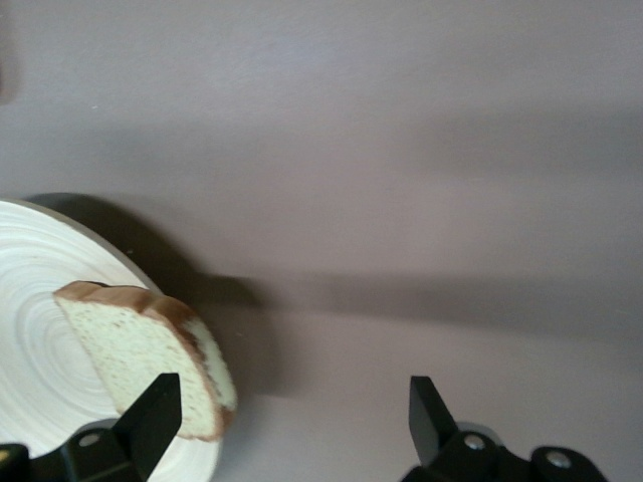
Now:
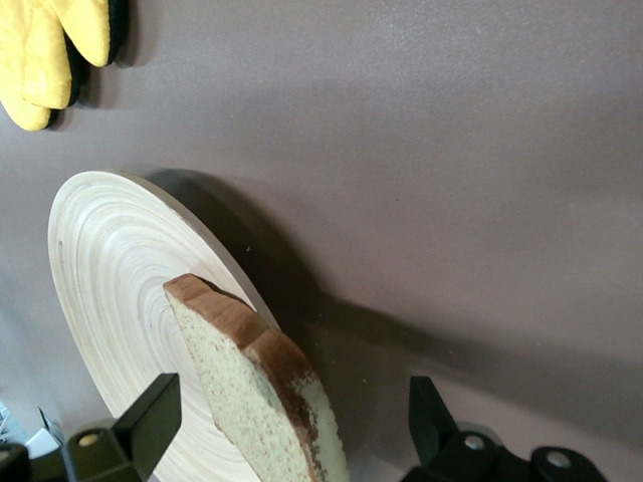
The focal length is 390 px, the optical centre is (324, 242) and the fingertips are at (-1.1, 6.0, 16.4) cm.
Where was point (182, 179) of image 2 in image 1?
[59, 200]
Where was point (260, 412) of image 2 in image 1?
[161, 359]
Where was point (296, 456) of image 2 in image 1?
[194, 379]
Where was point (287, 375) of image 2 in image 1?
[179, 321]
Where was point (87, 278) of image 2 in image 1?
out of view
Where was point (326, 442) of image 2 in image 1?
[213, 362]
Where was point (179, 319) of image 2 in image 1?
[72, 320]
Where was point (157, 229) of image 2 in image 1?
[39, 246]
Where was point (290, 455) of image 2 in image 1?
[190, 382]
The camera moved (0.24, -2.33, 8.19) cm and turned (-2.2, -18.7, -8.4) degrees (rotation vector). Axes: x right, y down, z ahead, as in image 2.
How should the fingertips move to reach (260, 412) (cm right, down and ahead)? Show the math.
Same point in image 1: (161, 359)
Lens distortion: small
With the camera's turn undone = (161, 359) rotated by (2.2, 18.7, 8.4) degrees = (285, 320)
Shift in y = 320 − 412 = -92 px
Pixels from centre = 320 − 242 = 78 px
Depth = (focal length × move down − pixels from centre × move ahead) / shift = (390 × (-2.33) − 78 × 8.19) / (-92) = (-908.7 − 638.82) / (-92) = -1547.52 / (-92) = 16.8 cm
Right of the camera = (x − centre x) × depth / focal length = (260 − 324) × 16.8 / 390 = -2.8 cm
Down from the camera = (y − centre y) × depth / focal length = (412 − 242) × 16.8 / 390 = 7.3 cm
From the fingertips = (right, down, depth) − fingertips = (-2.8, 7.3, 16.8) − (-1.1, 6.0, 16.4) = (-1.7, 1.3, 0.4) cm
Between the fingers? maybe
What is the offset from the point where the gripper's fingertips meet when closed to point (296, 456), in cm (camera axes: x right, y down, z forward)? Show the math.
Same point in image 1: (194, 379)
Lens distortion: small
With the camera's turn undone = (194, 379) rotated by (2.2, 18.7, 8.4) degrees = (310, 345)
Shift in y = 345 − 456 = -111 px
Pixels from centre = 345 − 242 = 103 px
Depth = (focal length × move down − pixels from centre × move ahead) / shift = (390 × (-2.33) − 103 × 8.19) / (-111) = (-908.7 − 843.57) / (-111) = -1752.27 / (-111) = 15.8 cm
Right of the camera = (x − centre x) × depth / focal length = (296 − 324) × 15.8 / 390 = -1.1 cm
Down from the camera = (y − centre y) × depth / focal length = (456 − 242) × 15.8 / 390 = 8.7 cm
From the fingertips = (right, down, depth) − fingertips = (-1.1, 8.7, 15.8) − (-1.1, 6.0, 16.4) = (0.0, 2.7, -0.6) cm
Between the fingers? no
